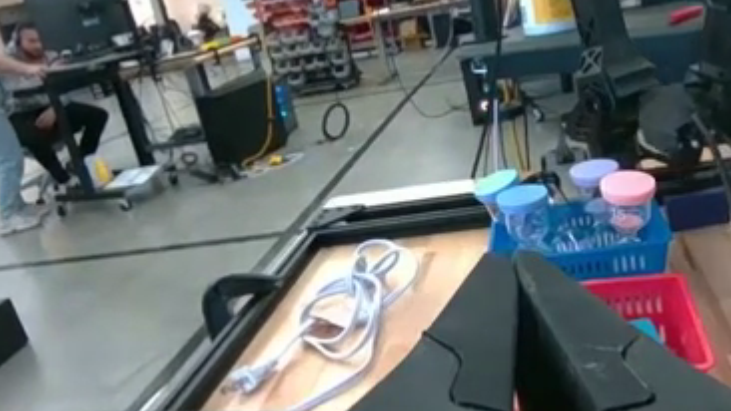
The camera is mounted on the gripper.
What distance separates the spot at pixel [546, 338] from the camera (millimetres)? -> Around 76 mm.
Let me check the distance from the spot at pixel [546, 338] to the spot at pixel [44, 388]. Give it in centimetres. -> Around 265 cm.
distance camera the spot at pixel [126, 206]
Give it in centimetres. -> Around 428 cm.
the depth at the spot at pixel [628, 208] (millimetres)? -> Around 494 mm.
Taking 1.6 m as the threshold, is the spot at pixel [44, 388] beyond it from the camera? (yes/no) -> Yes.
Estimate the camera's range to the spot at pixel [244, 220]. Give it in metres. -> Around 3.53 m.
